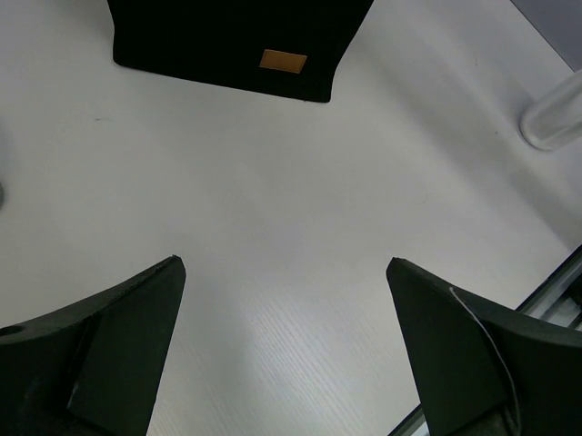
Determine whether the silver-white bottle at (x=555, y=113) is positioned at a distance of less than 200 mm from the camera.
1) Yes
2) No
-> 2)
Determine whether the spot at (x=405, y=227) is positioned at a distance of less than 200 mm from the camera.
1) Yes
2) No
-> 2)
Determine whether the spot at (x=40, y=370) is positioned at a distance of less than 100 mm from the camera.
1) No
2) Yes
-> 2)
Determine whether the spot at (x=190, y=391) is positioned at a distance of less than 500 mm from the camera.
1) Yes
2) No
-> 1)
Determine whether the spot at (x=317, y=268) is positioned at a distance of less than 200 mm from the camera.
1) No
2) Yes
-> 1)
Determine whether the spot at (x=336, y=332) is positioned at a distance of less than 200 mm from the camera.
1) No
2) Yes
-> 1)
